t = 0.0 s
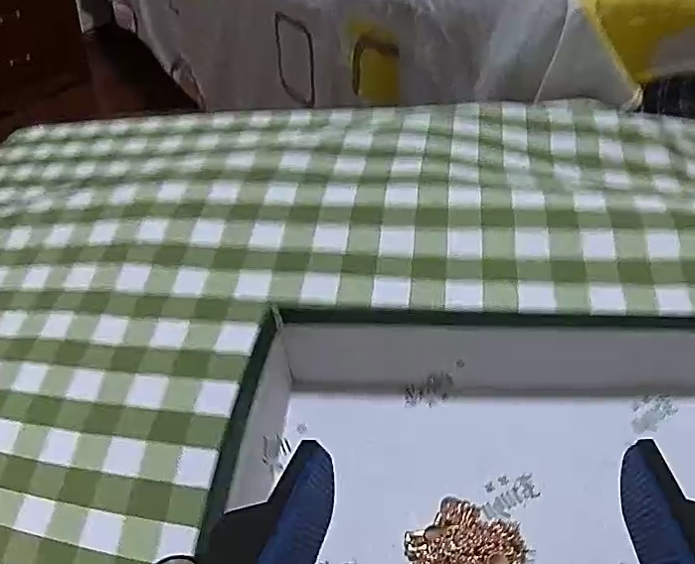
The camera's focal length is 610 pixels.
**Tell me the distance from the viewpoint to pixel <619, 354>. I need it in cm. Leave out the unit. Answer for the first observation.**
18.4

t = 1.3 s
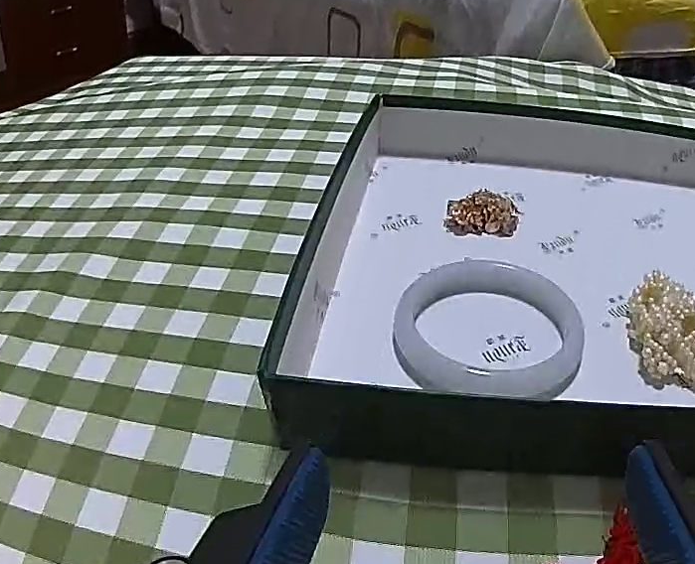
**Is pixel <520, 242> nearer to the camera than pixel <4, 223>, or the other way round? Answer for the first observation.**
pixel <520, 242>

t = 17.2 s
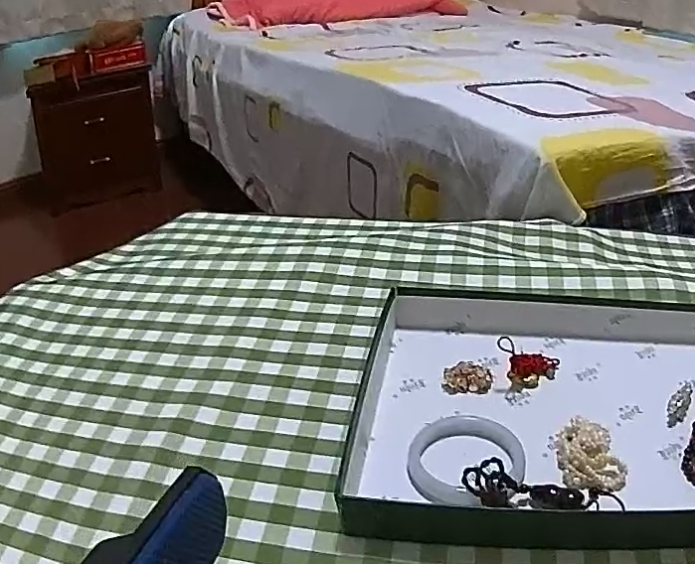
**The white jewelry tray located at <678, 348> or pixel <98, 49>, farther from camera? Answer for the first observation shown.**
pixel <98, 49>

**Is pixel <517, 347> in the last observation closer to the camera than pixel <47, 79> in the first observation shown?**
Yes

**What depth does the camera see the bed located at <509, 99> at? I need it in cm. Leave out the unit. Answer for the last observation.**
87.1

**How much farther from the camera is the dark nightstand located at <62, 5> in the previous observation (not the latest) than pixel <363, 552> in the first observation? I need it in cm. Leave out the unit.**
159.1

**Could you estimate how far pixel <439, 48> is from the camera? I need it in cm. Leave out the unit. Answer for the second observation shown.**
68.5

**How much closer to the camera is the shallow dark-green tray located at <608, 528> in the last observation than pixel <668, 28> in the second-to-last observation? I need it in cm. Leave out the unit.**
29.3

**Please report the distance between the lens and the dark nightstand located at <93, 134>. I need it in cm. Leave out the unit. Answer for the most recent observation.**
206.0

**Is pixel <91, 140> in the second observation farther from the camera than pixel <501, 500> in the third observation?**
Yes

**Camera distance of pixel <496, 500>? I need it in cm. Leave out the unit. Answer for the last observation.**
30.6

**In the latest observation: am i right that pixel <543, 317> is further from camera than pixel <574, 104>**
No

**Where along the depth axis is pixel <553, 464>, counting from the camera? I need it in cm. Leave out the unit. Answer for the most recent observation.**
34.6

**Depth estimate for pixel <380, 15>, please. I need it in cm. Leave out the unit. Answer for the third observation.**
213.4

